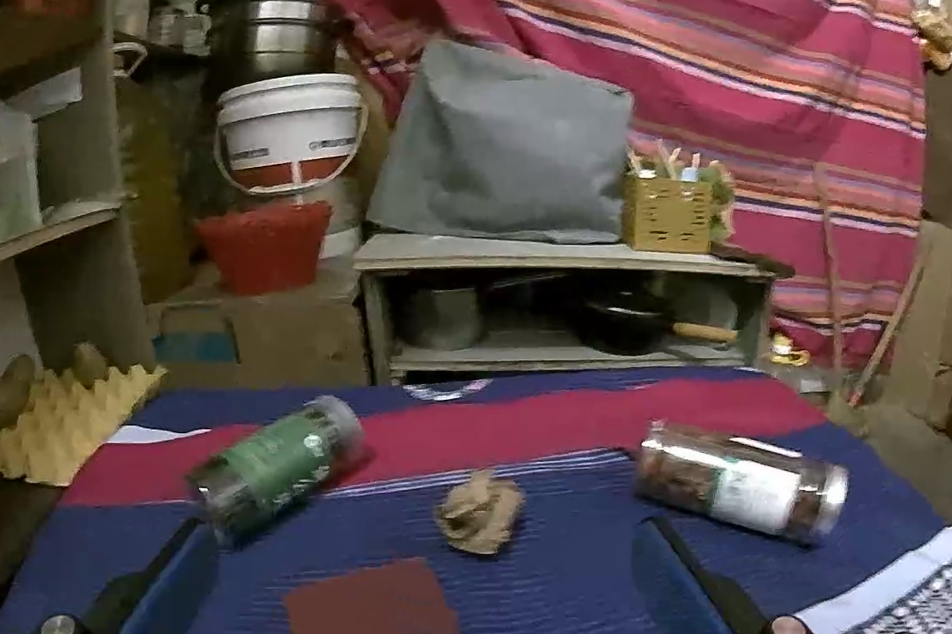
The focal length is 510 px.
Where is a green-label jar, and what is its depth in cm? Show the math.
Location: (278, 464)
Endpoints: (259, 429), (300, 500)
Apparent size = √((300 - 259)² + (500 - 429)²) = 82 px
Actual size ≈ 5.6 cm
Distance = focal length × actual size / apparent size = 510 × 5.6 / 82 = 34.8 cm
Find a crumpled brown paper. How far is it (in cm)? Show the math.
Location: (479, 513)
Endpoints: (461, 551), (494, 476)
Apparent size = √((494 - 461)² + (551 - 476)²) = 82 px
Actual size ≈ 5.0 cm
Distance = focal length × actual size / apparent size = 510 × 5.0 / 82 = 31.1 cm
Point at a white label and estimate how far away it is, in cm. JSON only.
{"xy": [741, 488], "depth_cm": 27.3}
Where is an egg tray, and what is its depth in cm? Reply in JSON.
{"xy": [45, 426], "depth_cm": 56.8}
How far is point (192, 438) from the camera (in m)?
0.414
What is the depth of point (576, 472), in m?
0.365
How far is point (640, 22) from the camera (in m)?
0.873
